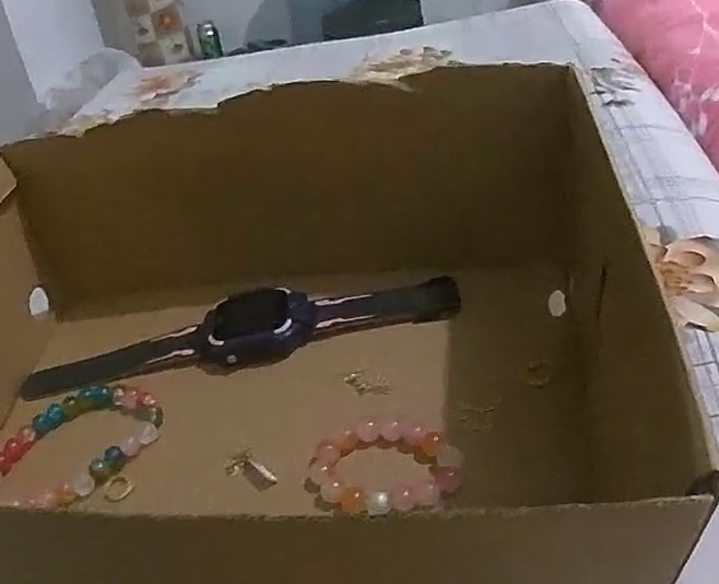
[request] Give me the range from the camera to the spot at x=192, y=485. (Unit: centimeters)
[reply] 26.7 centimeters
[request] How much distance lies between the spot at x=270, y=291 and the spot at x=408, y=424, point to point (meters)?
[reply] 0.106 meters
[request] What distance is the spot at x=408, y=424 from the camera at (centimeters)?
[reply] 27.2 centimeters
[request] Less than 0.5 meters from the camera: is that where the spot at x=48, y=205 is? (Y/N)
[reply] Y
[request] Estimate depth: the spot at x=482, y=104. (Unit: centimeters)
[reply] 29.1 centimeters
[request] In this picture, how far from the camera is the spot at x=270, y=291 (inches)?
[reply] 13.2 inches
